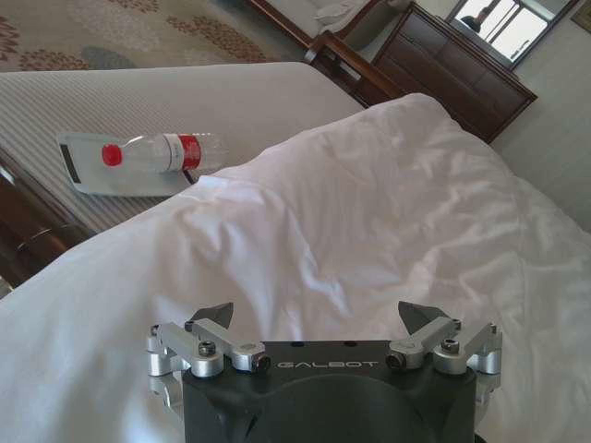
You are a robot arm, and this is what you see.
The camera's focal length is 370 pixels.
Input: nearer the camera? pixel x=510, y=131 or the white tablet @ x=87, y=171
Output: The white tablet @ x=87, y=171.
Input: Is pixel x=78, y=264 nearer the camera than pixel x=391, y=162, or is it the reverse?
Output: Pixel x=78, y=264.
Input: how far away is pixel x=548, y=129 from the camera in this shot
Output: 301 centimeters.
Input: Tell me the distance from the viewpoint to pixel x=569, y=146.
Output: 300 centimeters.
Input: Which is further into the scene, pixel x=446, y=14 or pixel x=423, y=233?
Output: Pixel x=446, y=14.
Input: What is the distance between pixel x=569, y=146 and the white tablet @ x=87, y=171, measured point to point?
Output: 361 centimeters.
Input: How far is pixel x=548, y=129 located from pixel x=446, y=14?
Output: 128 centimeters.
